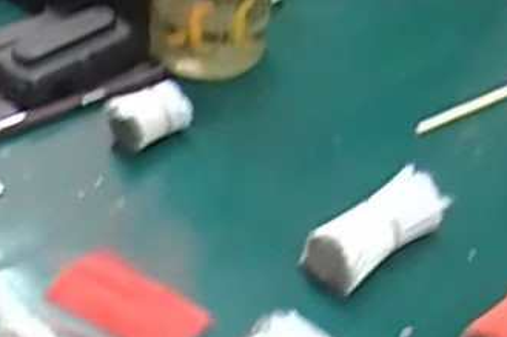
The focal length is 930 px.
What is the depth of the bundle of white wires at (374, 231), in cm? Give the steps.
Edge pixels: (310, 278), (435, 182)
True size ≈ 9.2 cm
Size in the image = √((435 - 310)² + (278 - 182)²) = 158 px
Depth = focal length × true size / size in the image = 930 × 9.2 / 158 = 54.2 cm
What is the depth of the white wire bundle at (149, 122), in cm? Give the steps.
Edge pixels: (110, 131), (191, 102)
True size ≈ 5.8 cm
Size in the image = √((191 - 110)² + (131 - 102)²) = 86 px
Depth = focal length × true size / size in the image = 930 × 5.8 / 86 = 62.7 cm
